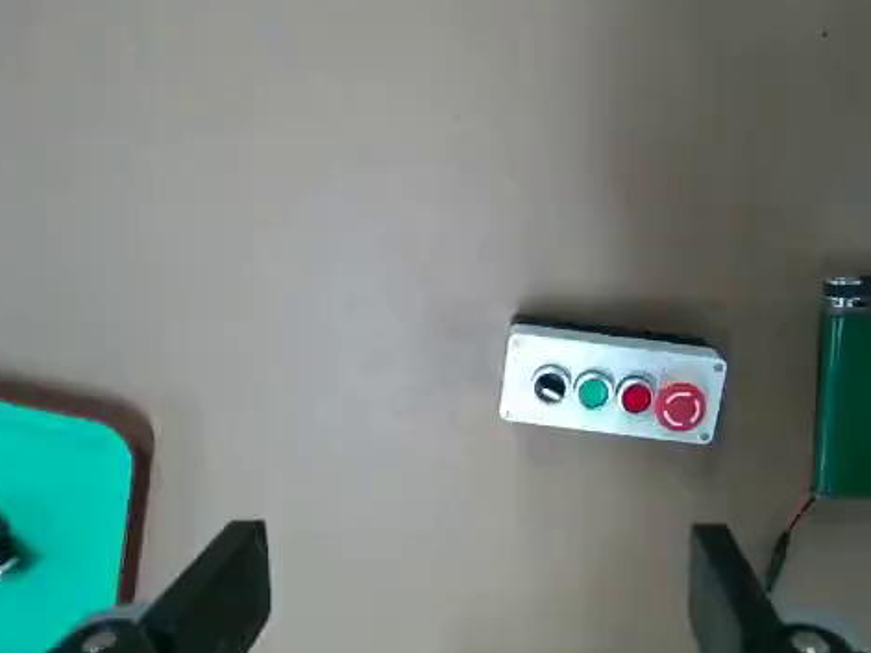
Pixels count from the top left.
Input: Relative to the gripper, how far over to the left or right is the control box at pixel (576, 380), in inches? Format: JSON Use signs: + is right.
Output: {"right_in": 1.7}
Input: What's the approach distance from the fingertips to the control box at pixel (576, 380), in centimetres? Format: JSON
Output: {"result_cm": 39.5}
